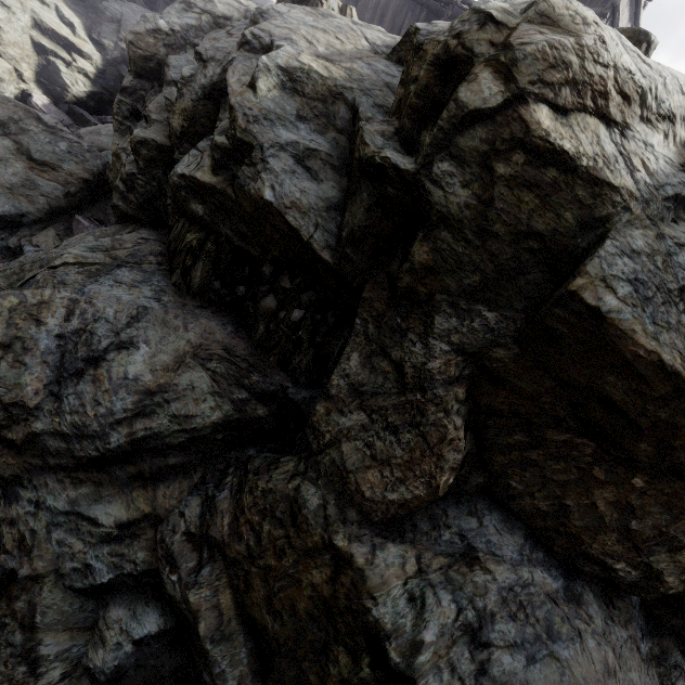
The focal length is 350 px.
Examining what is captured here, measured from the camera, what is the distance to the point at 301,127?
3474 millimetres

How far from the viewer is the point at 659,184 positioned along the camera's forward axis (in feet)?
6.93

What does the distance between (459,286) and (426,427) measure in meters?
1.02

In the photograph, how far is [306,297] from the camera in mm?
3321

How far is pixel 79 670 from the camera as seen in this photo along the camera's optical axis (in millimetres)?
2531

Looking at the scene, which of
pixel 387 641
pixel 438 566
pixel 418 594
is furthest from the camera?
pixel 438 566

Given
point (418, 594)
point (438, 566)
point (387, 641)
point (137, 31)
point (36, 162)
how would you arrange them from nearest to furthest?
point (387, 641), point (418, 594), point (438, 566), point (137, 31), point (36, 162)

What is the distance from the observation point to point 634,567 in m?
2.72

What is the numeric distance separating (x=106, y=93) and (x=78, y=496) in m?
17.8

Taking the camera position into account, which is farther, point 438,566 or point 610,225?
point 438,566

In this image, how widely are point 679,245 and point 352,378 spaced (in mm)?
2217

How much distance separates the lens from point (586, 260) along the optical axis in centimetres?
199

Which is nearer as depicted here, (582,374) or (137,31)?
(582,374)

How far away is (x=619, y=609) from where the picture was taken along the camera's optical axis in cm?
299

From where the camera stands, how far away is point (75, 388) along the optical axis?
2.90 meters

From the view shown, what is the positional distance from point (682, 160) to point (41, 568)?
5.38 m

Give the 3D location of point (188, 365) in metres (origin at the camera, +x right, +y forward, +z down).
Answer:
(-1.44, 3.21, 0.22)

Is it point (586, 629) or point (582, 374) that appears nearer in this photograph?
point (582, 374)

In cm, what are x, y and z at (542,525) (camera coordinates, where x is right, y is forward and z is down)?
(163, 284, 149)

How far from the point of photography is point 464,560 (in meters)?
2.42

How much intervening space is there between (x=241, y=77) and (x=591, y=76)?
3336 millimetres

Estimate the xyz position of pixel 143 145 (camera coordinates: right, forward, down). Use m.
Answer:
(-2.70, 4.67, -2.66)

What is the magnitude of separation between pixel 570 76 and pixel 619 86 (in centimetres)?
37
